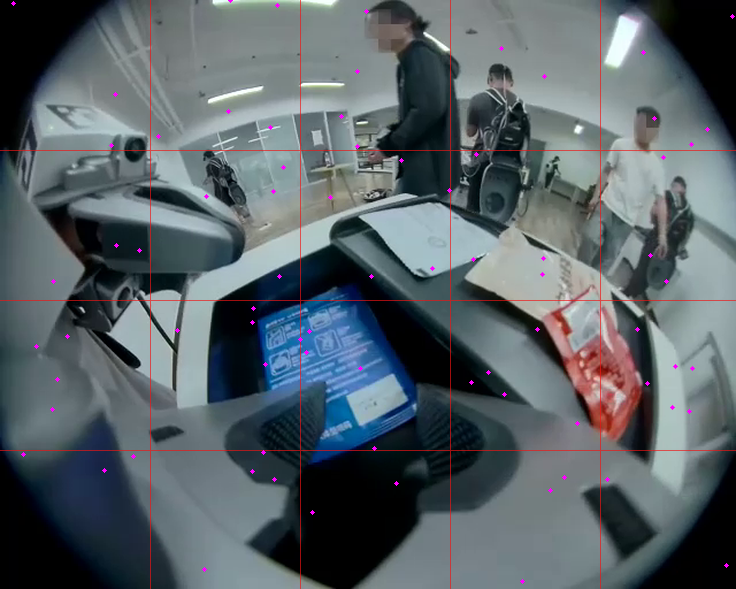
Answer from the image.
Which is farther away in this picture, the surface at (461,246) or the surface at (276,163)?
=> surface at (276,163)
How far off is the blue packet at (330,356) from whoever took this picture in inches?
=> 4.7
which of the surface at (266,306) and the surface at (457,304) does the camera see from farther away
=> surface at (266,306)
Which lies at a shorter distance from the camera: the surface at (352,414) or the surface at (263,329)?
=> surface at (352,414)
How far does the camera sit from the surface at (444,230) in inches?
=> 5.0
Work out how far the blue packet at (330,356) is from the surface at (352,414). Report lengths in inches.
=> 1.7
